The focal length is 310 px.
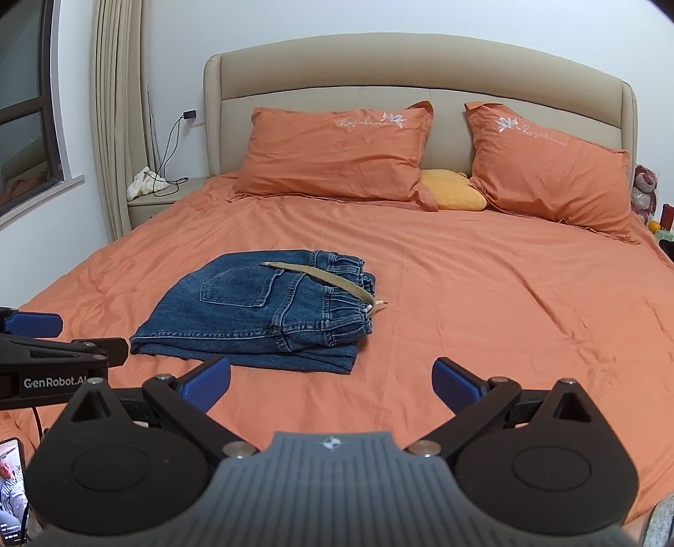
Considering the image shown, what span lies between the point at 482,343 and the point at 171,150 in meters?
1.752

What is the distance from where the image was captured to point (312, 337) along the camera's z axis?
389mm

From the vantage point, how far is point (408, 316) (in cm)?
47.4

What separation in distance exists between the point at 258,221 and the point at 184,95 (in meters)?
1.128

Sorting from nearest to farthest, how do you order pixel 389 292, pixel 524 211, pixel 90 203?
1. pixel 389 292
2. pixel 524 211
3. pixel 90 203

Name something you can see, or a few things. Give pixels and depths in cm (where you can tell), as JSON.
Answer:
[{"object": "small yellow cushion", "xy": [453, 192], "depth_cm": 88.8}, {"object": "phone screen", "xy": [11, 484]}, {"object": "tan headboard", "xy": [421, 67], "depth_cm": 94.3}]

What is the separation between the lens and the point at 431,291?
52.3 cm

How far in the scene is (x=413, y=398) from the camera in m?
0.345

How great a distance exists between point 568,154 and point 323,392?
106.4 centimetres

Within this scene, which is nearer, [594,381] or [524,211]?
[594,381]

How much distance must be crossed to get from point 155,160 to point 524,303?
186.1cm

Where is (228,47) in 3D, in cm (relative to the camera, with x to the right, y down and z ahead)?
(-52.2, -114.9, 112.5)

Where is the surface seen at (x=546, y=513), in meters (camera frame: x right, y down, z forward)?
(0.035, 0.039, 0.033)

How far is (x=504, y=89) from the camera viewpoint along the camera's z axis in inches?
35.36

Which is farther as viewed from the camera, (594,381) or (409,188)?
(409,188)

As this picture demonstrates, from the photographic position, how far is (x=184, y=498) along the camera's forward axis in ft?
0.130

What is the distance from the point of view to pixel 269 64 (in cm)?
108.5

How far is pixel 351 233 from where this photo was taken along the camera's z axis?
725 mm
